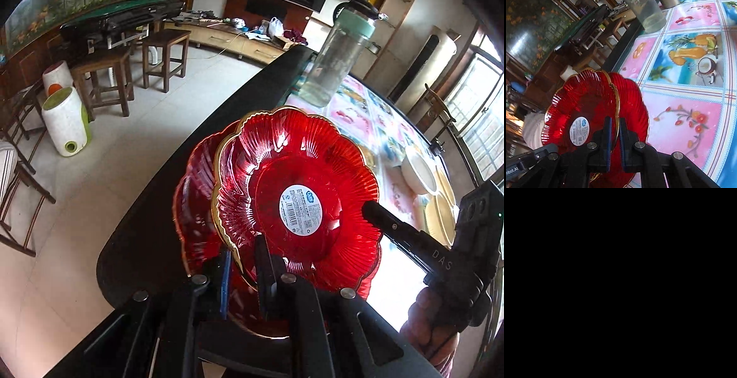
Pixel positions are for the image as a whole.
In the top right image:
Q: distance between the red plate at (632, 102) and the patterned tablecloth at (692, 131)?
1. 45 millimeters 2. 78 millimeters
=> 2. 78 millimeters
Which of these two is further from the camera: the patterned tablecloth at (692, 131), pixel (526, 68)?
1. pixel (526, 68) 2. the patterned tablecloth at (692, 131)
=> 1. pixel (526, 68)
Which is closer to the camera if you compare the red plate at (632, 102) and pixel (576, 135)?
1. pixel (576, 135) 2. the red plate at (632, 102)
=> 2. the red plate at (632, 102)
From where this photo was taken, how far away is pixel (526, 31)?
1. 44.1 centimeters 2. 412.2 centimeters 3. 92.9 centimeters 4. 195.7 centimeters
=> 4. 195.7 centimeters
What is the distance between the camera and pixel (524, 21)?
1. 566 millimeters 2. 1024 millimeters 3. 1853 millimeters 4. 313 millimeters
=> 3. 1853 millimeters
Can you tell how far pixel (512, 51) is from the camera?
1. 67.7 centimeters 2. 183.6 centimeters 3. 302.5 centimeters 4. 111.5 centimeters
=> 2. 183.6 centimeters
